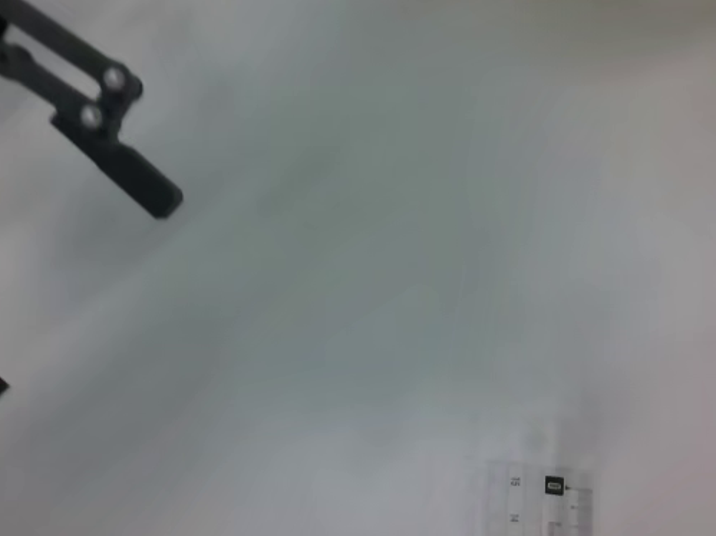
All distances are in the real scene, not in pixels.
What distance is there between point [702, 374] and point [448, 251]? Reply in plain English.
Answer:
I get 8.3 cm.
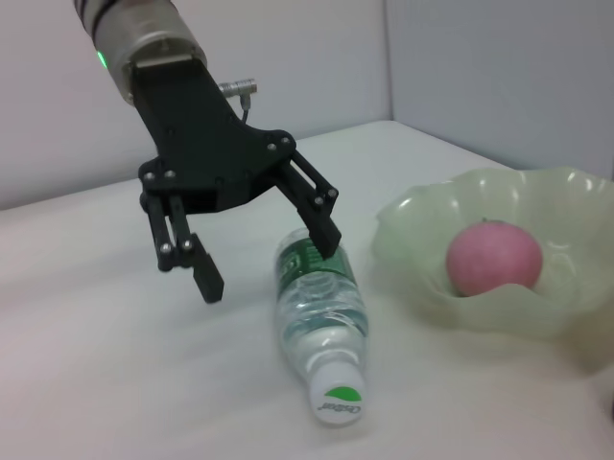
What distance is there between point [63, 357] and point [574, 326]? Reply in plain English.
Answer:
I get 37.4 cm.
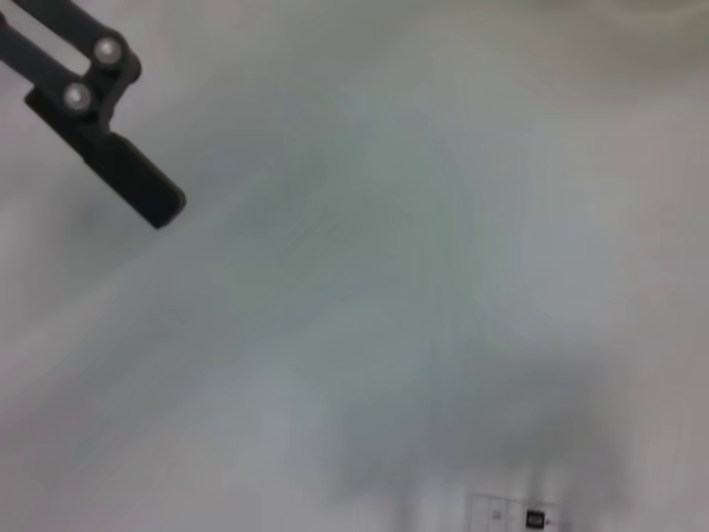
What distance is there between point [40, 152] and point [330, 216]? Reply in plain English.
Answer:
I get 11.3 cm.
